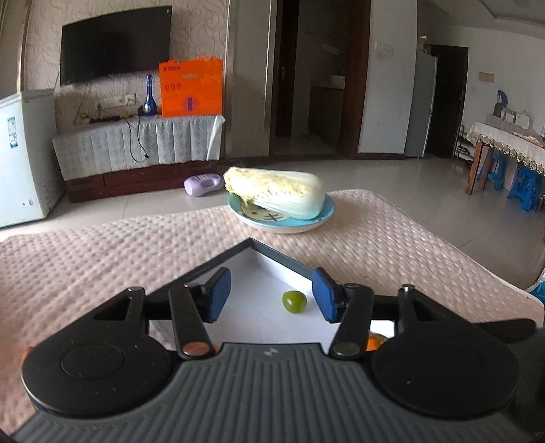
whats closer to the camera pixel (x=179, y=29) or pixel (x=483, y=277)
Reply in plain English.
Going with pixel (x=483, y=277).
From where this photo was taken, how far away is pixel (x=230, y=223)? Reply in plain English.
Depth: 462mm.
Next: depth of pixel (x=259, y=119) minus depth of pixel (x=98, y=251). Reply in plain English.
By about 1717mm.
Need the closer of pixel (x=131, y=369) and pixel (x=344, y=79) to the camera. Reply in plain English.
Pixel (x=131, y=369), it seems.
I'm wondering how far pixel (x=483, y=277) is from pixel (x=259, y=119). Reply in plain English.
Roughly 2031mm.
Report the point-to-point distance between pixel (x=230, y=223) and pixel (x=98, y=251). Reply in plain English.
Around 247mm, point to point.
